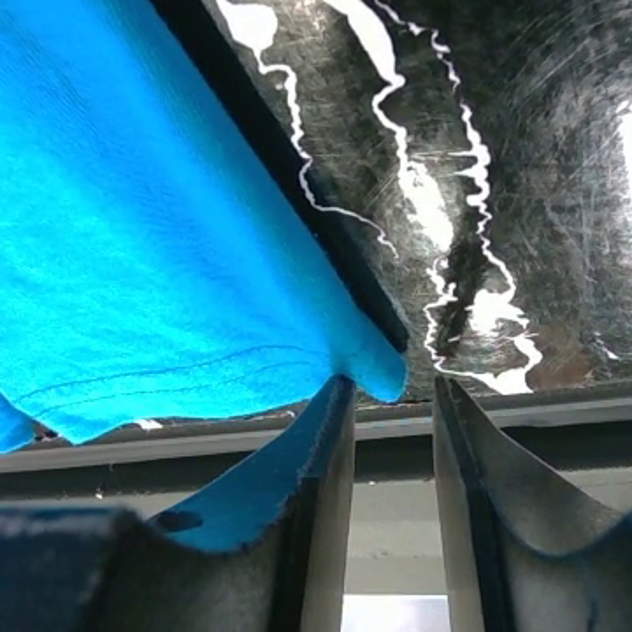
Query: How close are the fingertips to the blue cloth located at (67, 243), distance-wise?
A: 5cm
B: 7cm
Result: B
